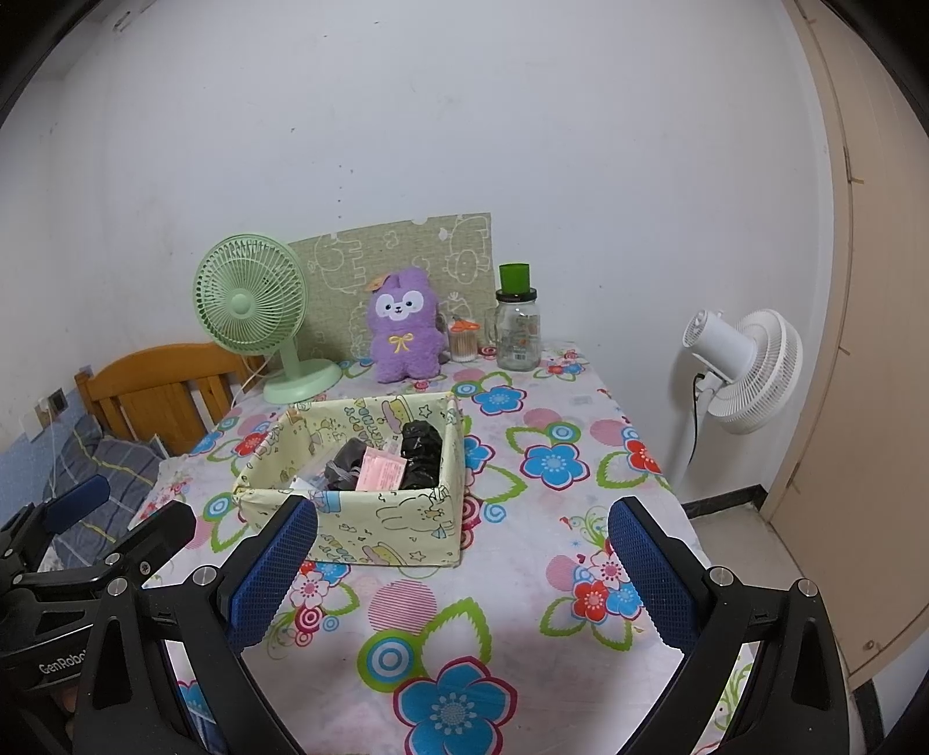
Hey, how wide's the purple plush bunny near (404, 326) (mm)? 124 millimeters
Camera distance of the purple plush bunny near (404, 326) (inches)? 24.7 inches
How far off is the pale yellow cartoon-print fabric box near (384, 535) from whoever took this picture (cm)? 27.0 centimeters
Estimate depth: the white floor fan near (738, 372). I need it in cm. 57.7 centimeters
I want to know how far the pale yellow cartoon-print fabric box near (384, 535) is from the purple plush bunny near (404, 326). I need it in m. 0.432 meters
